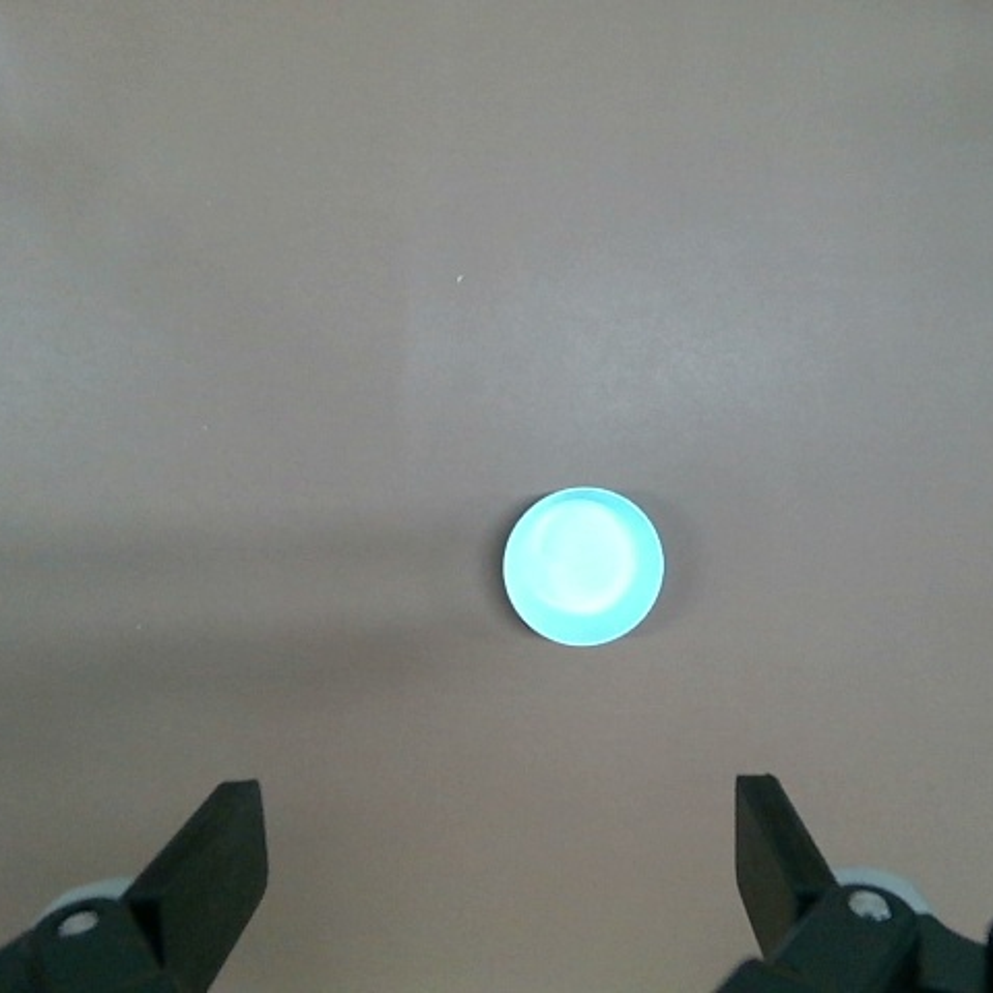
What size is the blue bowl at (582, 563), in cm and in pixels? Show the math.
Actual size ≈ 12.1 cm
Edge pixels: (503, 567), (663, 567)
Size in pixels = 663 − 503 = 160 px
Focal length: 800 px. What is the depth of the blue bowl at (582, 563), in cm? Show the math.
Depth = focal length × actual size / size in pixels = 800 × 12.1 / 160 = 60.5 cm
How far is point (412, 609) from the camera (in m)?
0.62
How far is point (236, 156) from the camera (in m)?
0.58
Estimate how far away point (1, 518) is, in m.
0.59
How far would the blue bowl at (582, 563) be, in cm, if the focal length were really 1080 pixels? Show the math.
Depth = focal length × actual size / size in pixels = 1080 × 12.1 / 160 = 81.7 cm
